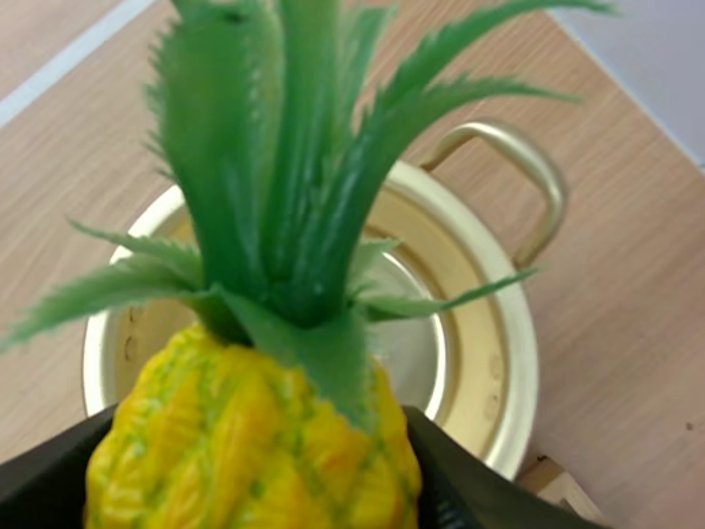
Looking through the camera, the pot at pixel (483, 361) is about 18.9 centimetres away.
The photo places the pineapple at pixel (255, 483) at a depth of 7.4 centimetres.
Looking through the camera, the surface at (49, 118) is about 28.4 centimetres away.
